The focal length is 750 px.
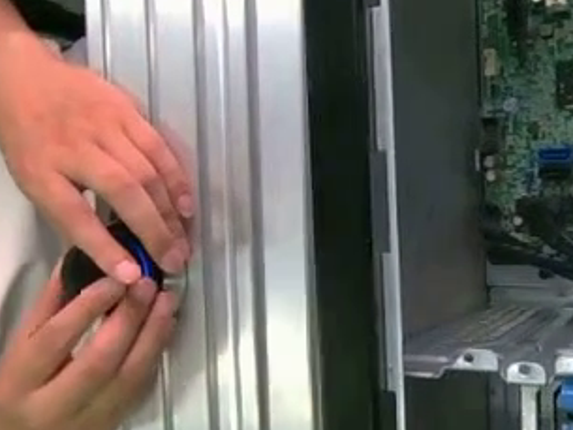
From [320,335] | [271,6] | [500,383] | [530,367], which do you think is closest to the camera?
[530,367]

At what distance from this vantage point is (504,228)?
1.159 feet

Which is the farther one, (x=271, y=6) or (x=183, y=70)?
(x=183, y=70)

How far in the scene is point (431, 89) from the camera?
304 mm

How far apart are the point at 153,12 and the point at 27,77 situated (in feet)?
0.300

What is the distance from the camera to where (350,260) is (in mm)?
233

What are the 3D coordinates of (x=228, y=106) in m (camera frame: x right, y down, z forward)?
(-0.035, -0.068, 0.480)

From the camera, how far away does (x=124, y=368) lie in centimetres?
47.1

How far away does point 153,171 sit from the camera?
47.2cm

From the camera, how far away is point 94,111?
1.567 feet

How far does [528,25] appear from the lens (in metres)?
0.350

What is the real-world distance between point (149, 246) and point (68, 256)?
0.057 meters

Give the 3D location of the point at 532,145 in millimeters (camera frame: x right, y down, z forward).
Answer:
(120, -34, 352)

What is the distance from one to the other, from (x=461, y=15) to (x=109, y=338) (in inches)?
10.88

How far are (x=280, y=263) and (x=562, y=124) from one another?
19.3 centimetres

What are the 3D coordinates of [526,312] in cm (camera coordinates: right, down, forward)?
(11.2, 4.6, 33.6)

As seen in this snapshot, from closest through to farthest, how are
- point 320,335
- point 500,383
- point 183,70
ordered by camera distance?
point 320,335, point 500,383, point 183,70

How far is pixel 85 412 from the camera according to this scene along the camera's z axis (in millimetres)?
479

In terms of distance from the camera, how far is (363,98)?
23.1 cm

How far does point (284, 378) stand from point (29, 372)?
152 millimetres

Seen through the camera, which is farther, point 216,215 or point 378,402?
point 216,215

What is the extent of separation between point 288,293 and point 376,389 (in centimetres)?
22.7

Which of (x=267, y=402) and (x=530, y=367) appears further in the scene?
(x=267, y=402)
